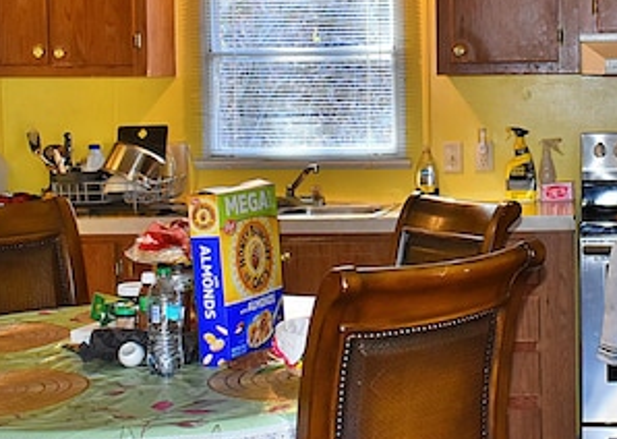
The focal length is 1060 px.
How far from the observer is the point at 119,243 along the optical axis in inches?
157

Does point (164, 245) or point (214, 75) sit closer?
point (164, 245)

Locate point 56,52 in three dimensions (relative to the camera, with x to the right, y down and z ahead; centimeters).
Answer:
(-96, -65, 418)

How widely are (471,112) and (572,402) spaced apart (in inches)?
49.3

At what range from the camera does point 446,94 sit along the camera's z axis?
14.1ft

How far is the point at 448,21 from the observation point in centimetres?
393

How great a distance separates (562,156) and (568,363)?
917 mm

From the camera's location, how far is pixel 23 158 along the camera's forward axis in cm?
466

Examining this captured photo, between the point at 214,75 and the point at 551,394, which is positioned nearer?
the point at 551,394

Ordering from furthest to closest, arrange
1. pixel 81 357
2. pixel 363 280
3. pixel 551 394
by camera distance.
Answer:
pixel 551 394, pixel 81 357, pixel 363 280

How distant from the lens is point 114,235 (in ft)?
13.1

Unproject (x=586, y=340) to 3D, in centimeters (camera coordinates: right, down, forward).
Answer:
(95, 41, 354)

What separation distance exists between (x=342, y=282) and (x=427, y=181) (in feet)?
9.27

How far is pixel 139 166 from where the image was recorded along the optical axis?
4.39 meters

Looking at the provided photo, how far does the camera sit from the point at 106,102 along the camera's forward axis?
4.57 metres

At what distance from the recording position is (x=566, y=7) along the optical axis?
151 inches

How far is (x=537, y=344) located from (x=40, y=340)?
1.95 metres

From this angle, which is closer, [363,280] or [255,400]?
[363,280]

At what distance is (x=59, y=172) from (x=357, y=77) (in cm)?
126

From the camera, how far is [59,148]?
179 inches

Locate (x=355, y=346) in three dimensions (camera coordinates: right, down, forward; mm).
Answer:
(67, 179, 1505)

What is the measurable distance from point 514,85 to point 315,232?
1.07 m

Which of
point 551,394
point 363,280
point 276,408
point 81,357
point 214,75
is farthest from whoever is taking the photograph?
point 214,75
